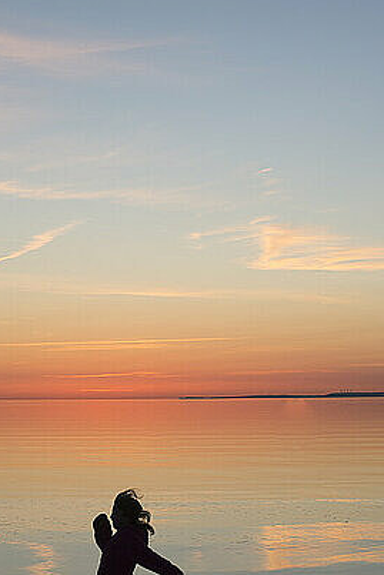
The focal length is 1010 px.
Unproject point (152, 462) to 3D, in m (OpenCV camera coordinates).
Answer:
(-1.88, 8.27, 47.49)

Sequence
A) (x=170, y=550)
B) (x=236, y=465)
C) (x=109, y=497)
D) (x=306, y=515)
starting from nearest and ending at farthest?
(x=170, y=550) < (x=306, y=515) < (x=109, y=497) < (x=236, y=465)

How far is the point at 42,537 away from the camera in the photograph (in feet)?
79.8

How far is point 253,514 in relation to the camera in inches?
1101

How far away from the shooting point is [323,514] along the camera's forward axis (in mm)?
28183

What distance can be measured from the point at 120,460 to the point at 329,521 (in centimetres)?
2358

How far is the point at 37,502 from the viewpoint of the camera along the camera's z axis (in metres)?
31.2

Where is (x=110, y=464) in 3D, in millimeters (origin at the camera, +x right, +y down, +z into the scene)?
(-3722, 8116, 46277)

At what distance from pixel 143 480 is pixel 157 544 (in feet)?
50.0

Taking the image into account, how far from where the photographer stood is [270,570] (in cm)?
2051

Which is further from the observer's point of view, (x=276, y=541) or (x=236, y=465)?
(x=236, y=465)

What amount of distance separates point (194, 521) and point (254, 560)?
5.63 meters

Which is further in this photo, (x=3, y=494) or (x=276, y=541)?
(x=3, y=494)

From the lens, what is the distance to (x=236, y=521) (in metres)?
26.7

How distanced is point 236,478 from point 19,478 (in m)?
8.41

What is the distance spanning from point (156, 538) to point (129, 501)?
13872 millimetres

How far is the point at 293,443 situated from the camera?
64.4m

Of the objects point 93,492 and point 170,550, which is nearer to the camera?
point 170,550

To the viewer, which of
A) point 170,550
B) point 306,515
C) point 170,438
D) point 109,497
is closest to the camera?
point 170,550

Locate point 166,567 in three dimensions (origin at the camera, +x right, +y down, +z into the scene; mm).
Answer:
(-271, 2956, 10658)

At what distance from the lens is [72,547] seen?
2286cm

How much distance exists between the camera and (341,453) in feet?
175

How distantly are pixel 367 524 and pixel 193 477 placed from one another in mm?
14007
